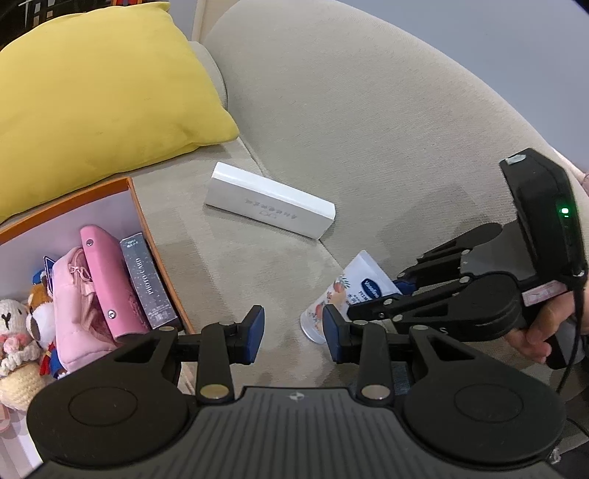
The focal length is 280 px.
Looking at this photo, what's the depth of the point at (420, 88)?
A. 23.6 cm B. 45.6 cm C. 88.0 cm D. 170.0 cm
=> A
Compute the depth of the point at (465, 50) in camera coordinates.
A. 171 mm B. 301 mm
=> B
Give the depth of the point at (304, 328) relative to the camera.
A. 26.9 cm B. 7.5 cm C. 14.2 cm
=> A
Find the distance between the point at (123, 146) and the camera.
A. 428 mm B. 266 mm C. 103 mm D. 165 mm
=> B
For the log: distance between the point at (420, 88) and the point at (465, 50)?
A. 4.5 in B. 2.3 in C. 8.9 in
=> C
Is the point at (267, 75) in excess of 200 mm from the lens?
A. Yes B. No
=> A
